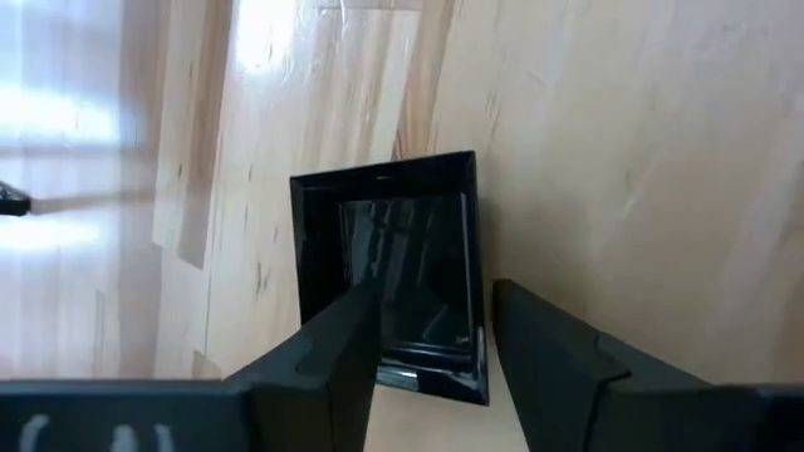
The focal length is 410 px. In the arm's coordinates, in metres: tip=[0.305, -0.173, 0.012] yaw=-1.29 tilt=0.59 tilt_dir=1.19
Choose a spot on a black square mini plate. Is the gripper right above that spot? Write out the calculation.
Black square mini plate: pixel (376, 271)
Spot straight below the gripper: (442, 300)
Offset right in the picture ≈ -0.019 m
Offset up in the picture ≈ 0.007 m
Picture right, in the arm's axes = (cos(yaw), sin(yaw)) = (cos(-1.29), sin(-1.29)) = (0.277, -0.961)
Picture up, in the arm's axes = (-sin(yaw), cos(yaw)) = (0.961, 0.277)
Move = offset right · picture right + offset up · picture up = -0.019 · (0.277, -0.961) + 0.007 · (0.961, 0.277) = (0.001, 0.020) m
Goal = tip + move = (0.305, -0.173) + (0.001, 0.020) = (0.306, -0.153) m
Distance to move = √(0.001² + 0.020²) = 0.02002 m
Lined up (within 0.02 m)? 0.02002 ≥ 0.02, so no
